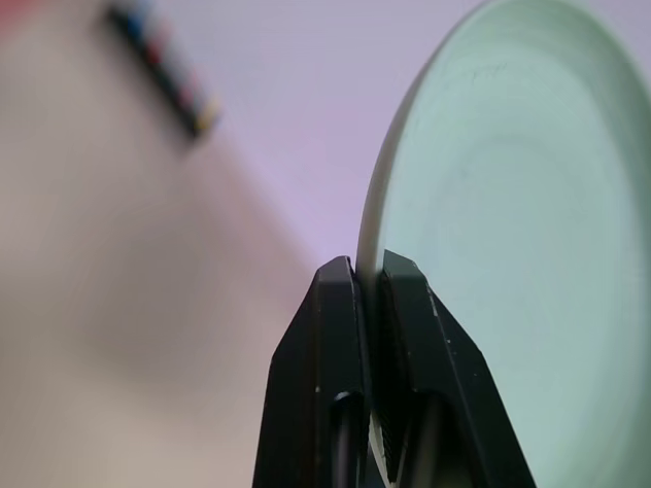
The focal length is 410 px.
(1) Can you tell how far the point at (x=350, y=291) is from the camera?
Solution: About 0.073 m
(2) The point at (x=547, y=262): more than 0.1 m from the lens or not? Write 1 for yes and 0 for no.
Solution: 1
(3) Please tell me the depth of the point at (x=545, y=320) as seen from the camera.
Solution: About 0.150 m
